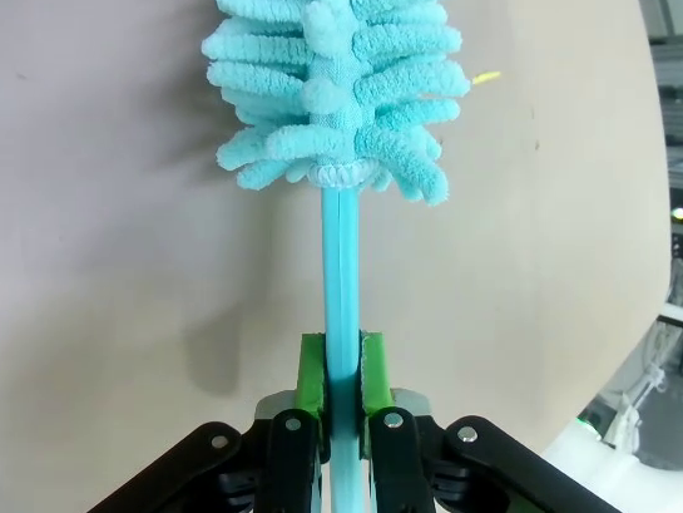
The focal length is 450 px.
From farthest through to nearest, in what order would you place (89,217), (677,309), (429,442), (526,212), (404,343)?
1. (677,309)
2. (526,212)
3. (404,343)
4. (89,217)
5. (429,442)

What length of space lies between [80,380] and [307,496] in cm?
12.9

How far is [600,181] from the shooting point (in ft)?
1.031

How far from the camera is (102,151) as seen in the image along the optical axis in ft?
0.500

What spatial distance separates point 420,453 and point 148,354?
0.125 meters

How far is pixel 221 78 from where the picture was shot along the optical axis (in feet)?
0.381

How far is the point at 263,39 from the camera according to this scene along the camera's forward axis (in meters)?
0.114

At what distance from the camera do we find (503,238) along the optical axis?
0.266 m

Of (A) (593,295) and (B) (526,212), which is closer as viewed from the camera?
(B) (526,212)

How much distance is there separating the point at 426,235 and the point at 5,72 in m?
0.210

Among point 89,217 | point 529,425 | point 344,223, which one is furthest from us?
point 529,425

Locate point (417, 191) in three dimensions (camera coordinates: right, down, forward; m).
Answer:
(0.022, -0.019, 0.129)

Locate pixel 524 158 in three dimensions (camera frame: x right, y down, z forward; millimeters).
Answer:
(114, -60, 264)

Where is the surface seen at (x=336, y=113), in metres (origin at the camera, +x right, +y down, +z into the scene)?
(-0.001, -0.037, 0.116)

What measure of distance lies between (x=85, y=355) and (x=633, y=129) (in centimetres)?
42.8

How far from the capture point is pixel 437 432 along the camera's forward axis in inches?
4.27

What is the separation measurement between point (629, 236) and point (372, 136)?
1.133 feet

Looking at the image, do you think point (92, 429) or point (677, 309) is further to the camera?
point (677, 309)

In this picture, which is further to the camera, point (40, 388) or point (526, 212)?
point (526, 212)

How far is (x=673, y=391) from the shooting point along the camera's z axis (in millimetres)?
2587

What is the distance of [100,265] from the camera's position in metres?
0.161

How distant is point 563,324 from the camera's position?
323mm

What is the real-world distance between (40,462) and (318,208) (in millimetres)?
175
